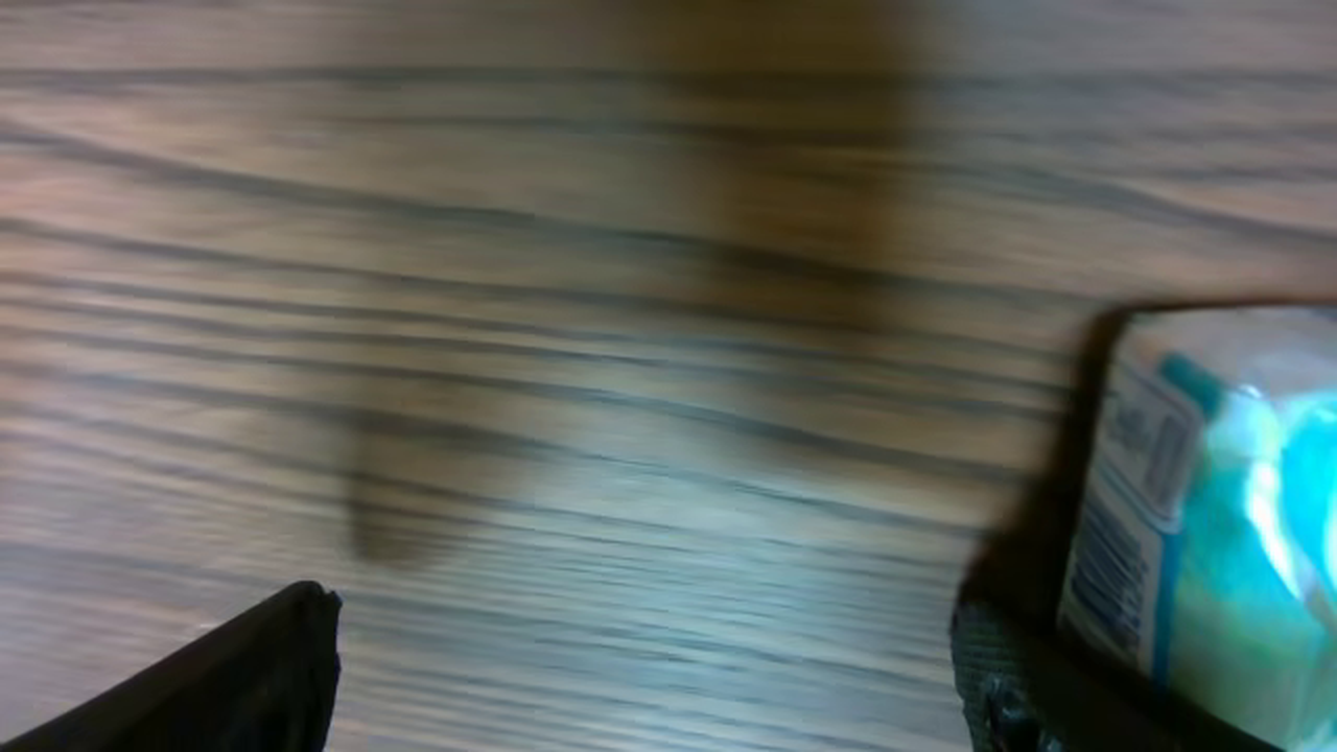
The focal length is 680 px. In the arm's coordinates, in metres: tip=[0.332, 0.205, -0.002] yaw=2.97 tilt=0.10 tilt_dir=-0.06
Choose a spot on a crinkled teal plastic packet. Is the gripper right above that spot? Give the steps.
Crinkled teal plastic packet: at (1200, 585)
Going straight down, the gripper lands at: (665, 591)
Error right in the image ~ 0.054 m
Error up in the image ~ 0.026 m
Image right, in the arm's axes = (cos(yaw), sin(yaw)) = (cos(2.97), sin(2.97)) = (-0.985, 0.171)
Image up, in the arm's axes = (-sin(yaw), cos(yaw)) = (-0.171, -0.985)
Move = error right * image right + error up * image up = 0.054 * (-0.985, 0.171) + 0.026 * (-0.171, -0.985) = (-0.058, -0.016) m
Goal = tip + move = (0.332, 0.205) + (-0.058, -0.016) = (0.274, 0.189) m
Distance to move = sqrt((-0.058)**2 + (-0.016)**2) = 0.060 m
Lined up (within 0.02 m)? 0.060 >= 0.02, so no
